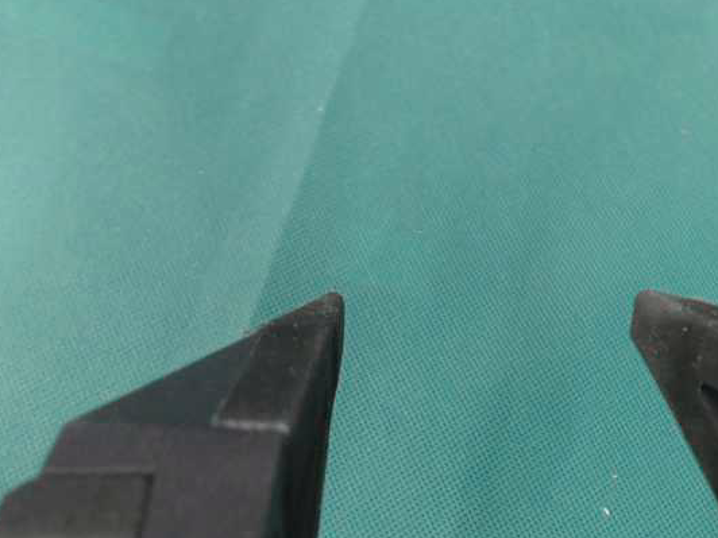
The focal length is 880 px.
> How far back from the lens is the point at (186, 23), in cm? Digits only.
26.5
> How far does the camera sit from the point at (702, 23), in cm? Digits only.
29.6
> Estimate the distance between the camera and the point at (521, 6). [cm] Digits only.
28.6
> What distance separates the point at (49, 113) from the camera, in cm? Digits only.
24.8
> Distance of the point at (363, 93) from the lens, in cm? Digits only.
26.6
